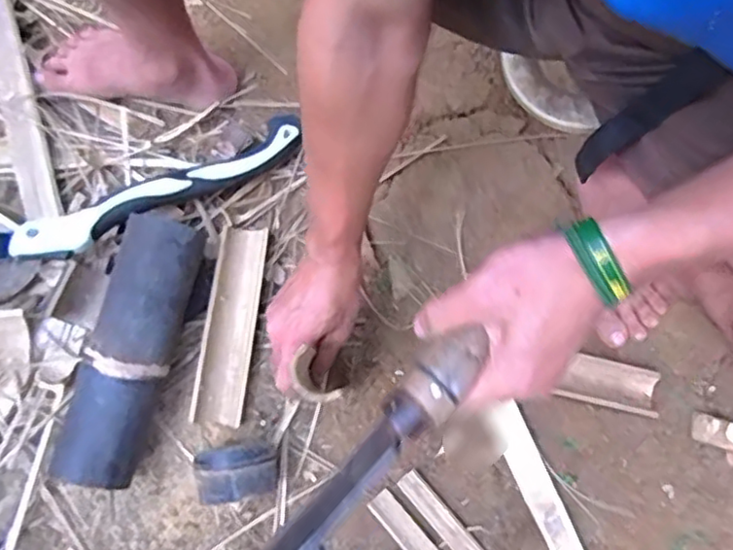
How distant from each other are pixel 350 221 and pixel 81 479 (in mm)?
374

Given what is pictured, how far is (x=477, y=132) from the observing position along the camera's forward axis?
774 mm

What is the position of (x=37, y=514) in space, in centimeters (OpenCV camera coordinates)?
(-34.4, 25.1, 72.6)

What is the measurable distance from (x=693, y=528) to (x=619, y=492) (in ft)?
0.278

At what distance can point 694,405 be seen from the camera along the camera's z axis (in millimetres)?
708

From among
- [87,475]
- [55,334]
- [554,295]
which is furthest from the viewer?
[55,334]

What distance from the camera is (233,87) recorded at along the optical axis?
0.803m

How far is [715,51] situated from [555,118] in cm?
38.8

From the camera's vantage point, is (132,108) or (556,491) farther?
(132,108)

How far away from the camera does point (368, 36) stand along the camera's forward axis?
0.395 meters

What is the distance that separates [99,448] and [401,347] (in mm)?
322

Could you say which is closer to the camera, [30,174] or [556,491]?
[556,491]

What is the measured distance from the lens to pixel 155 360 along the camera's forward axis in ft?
2.240

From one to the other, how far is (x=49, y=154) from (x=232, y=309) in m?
0.285

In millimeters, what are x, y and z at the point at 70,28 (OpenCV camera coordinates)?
(-367, -311, 834)

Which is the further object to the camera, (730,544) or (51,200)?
(51,200)

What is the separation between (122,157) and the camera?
789 millimetres

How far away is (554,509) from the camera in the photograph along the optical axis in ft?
2.226

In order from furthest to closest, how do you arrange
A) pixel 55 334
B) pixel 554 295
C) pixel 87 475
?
pixel 55 334 > pixel 87 475 > pixel 554 295

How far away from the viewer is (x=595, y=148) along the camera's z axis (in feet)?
1.675

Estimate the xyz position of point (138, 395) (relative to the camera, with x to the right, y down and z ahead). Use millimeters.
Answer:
(-224, 118, 672)

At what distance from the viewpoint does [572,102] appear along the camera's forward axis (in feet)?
2.428

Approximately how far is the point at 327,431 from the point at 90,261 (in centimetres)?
32.8
